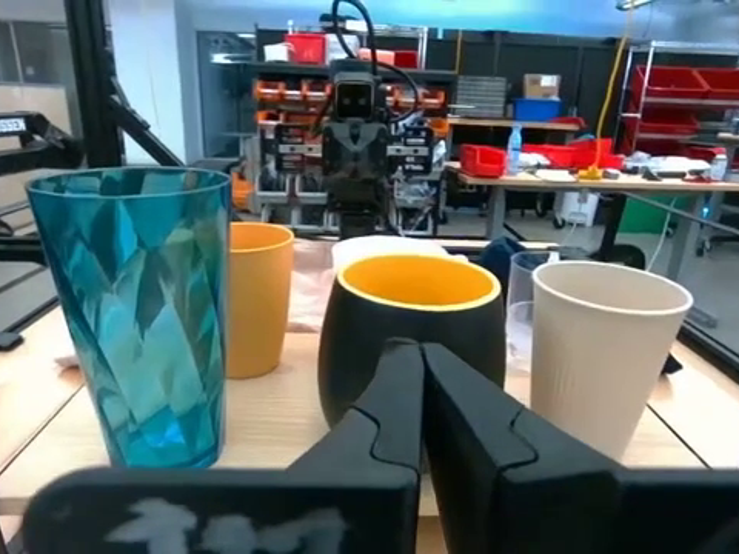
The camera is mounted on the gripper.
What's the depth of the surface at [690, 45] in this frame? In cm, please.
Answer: approx. 423.7 centimeters
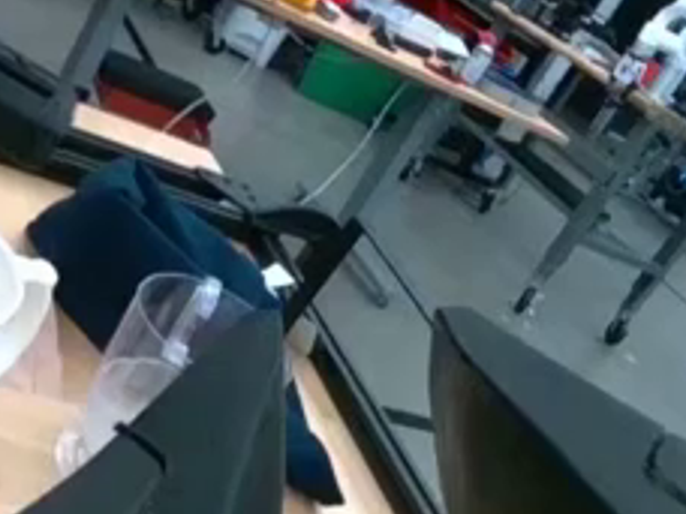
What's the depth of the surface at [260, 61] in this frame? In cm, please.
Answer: approx. 467.7 centimeters
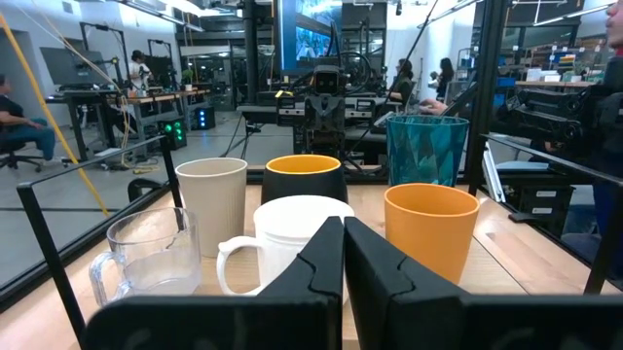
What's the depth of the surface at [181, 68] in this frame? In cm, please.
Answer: approx. 481.4 centimeters
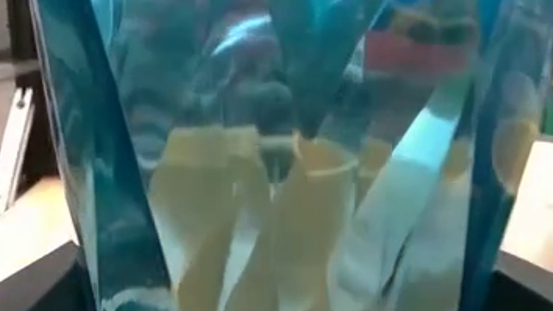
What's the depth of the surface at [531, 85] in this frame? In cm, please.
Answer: approx. 7.0 centimeters
